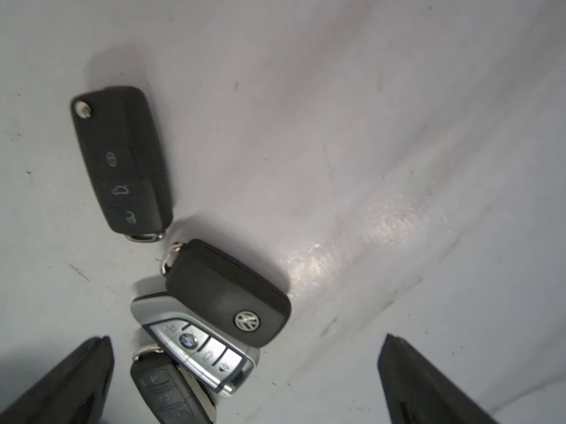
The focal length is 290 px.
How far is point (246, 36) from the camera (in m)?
0.115
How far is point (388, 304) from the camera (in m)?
0.148
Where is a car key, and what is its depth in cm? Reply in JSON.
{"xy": [109, 113], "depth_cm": 11.5}
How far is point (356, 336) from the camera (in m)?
0.158
